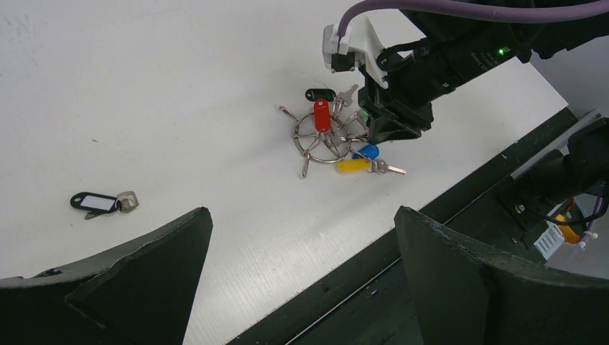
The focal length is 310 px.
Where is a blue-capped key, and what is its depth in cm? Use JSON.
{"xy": [370, 151], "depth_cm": 45.2}
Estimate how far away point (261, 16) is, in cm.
51.7
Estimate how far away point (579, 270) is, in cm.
47.2
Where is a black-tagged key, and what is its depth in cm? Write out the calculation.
Pixel: (316, 93)
Edges: (305, 95), (335, 95)
Size in the image = 335 - 305 = 30 px
Actual size ≈ 4.7 cm
Distance = focal length × actual size / size in the image = 310 × 4.7 / 30 = 48.6 cm
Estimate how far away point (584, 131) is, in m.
0.431
